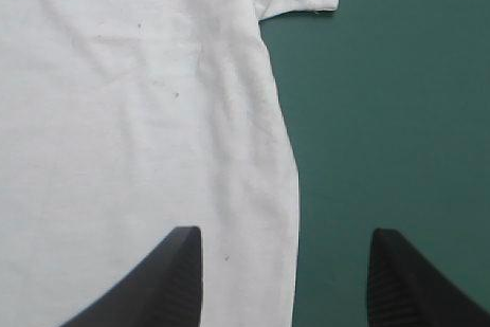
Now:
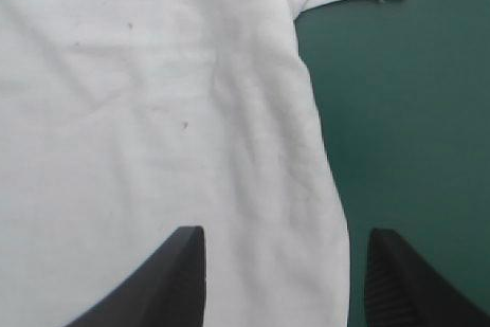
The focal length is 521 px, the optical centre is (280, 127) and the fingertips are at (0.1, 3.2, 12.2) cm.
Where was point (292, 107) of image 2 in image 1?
[257, 74]
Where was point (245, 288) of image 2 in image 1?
[219, 215]
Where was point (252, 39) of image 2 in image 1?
[228, 30]
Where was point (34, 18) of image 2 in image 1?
[67, 18]
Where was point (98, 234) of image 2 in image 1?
[106, 176]
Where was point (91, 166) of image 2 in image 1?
[103, 124]
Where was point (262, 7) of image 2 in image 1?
[236, 8]
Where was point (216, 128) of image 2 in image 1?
[200, 97]
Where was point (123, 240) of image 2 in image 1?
[125, 180]
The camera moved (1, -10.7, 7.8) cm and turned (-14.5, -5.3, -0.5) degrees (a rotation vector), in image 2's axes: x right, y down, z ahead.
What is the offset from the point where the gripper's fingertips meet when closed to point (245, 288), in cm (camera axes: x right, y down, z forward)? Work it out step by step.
In image 1: (219, 215)
Lens distortion: small
Without the rotation = (219, 215) rotated by (14.5, 5.3, 0.5) degrees = (268, 82)
Disparity in y = 82 - 288 = -206 px
Pixels from centre = 82 - 127 = -45 px
Depth = (focal length * move down - pixels from centre * move ahead) / disparity = (521 * (-10.7) - (-45) * 7.8) / (-206) = (-5574.7 - (-351)) / (-206) = -5223.7 / (-206) = 25.4 cm
Right of the camera = (x - centre x) * depth / focal length = (245 - 280) * 25.4 / 521 = -1.7 cm
Down from the camera = (y - centre y) * depth / focal length = (288 - 127) * 25.4 / 521 = 7.8 cm
From the fingertips = (right, down, depth) - fingertips = (-1.7, 7.8, 25.4) - (0.1, 3.2, 12.2) = (-1.8, 4.6, 13.2) cm
Between the fingers? no
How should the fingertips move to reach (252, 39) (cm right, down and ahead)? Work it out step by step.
In image 1: (228, 30)
Lens distortion: small
Without the rotation = (228, 30) rotated by (14.5, 5.3, 0.5) degrees = (276, -116)
Disparity in y = -116 - 39 = -155 px
Pixels from centre = -116 - 127 = -243 px
Depth = (focal length * move down - pixels from centre * move ahead) / disparity = (521 * (-10.7) - (-243) * 7.8) / (-155) = (-5574.7 - (-1895.4)) / (-155) = -3679.3 / (-155) = 23.7 cm
Right of the camera = (x - centre x) * depth / focal length = (252 - 280) * 23.7 / 521 = -1.3 cm
Down from the camera = (y - centre y) * depth / focal length = (39 - 127) * 23.7 / 521 = -4.0 cm
From the fingertips = (right, down, depth) - fingertips = (-1.3, -4.0, 23.7) - (0.1, 3.2, 12.2) = (-1.4, -7.2, 11.5) cm
Between the fingers? no
